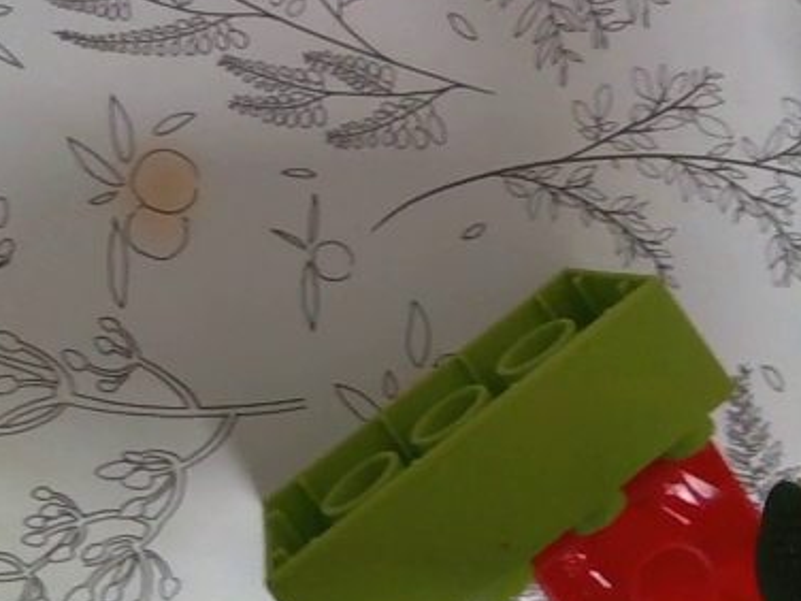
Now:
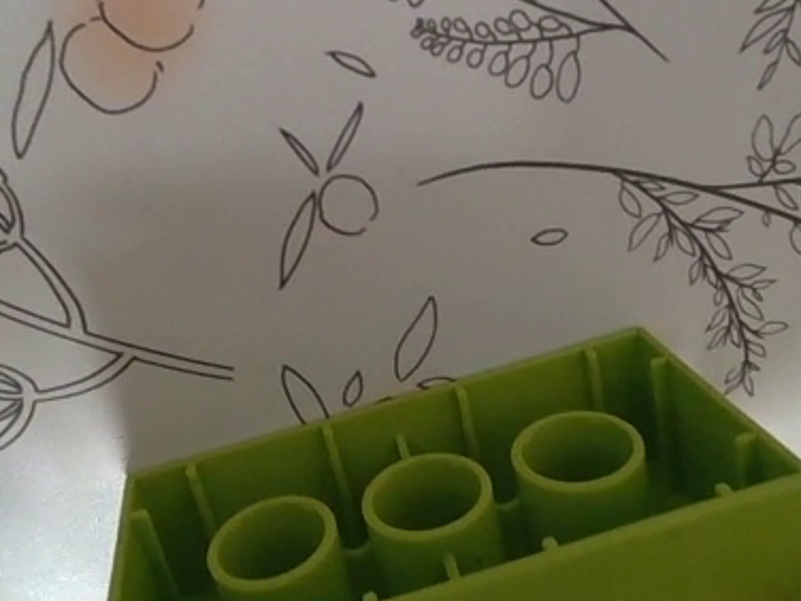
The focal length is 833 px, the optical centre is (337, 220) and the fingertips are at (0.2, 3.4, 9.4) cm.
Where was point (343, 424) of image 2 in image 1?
[390, 408]
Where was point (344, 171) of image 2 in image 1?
[321, 240]
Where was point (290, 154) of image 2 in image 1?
[283, 242]
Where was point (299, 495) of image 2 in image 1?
[372, 456]
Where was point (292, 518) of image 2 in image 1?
[370, 469]
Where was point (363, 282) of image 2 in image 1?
[364, 307]
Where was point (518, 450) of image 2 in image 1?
[501, 365]
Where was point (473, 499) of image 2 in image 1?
[476, 399]
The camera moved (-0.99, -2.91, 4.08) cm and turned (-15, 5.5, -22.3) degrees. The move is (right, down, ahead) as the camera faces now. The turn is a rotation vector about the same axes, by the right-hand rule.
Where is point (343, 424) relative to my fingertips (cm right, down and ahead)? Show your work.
Same point in image 1: (390, 408)
Lens distortion: small
With the camera's turn undone = (390, 408) rotated by (15, -5.5, 22.3) degrees = (279, 183)
Shift in y = 183 - 424 = -241 px
Pixels from centre = 183 - 220 = -37 px
Depth = (focal length · move down - pixels from centre · move ahead) / shift = (833 · (-2.91) - (-37) · 4.08) / (-241) = (-2424.03 - (-150.96)) / (-241) = -2273.07 / (-241) = 9.4 cm
Right of the camera = (x - centre x) · depth / focal length = (343 - 337) · 9.4 / 833 = 0.1 cm
Down from the camera = (y - centre y) · depth / focal length = (424 - 220) · 9.4 / 833 = 2.3 cm
Offset = (right, down, depth) - fingertips = (0.1, 2.3, 9.4) - (0.2, 3.4, 9.4) = (-0.1, -1.1, 0.0) cm
Between the fingers? maybe
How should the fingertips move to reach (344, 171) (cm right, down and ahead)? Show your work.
Same point in image 1: (321, 240)
Lens distortion: small
With the camera's turn undone = (321, 240) rotated by (15, -5.5, 22.3) degrees = (277, -1)
Shift in y = -1 - 171 = -172 px
Pixels from centre = -1 - 220 = -221 px
Depth = (focal length · move down - pixels from centre · move ahead) / shift = (833 · (-2.91) - (-221) · 4.08) / (-172) = (-2424.03 - (-901.68)) / (-172) = -1522.35 / (-172) = 8.9 cm
Right of the camera = (x - centre x) · depth / focal length = (344 - 337) · 8.9 / 833 = 0.1 cm
Down from the camera = (y - centre y) · depth / focal length = (171 - 220) · 8.9 / 833 = -0.5 cm
Offset = (right, down, depth) - fingertips = (0.1, -0.5, 8.9) - (0.2, 3.4, 9.4) = (-0.1, -3.9, -0.5) cm
Between the fingers? no
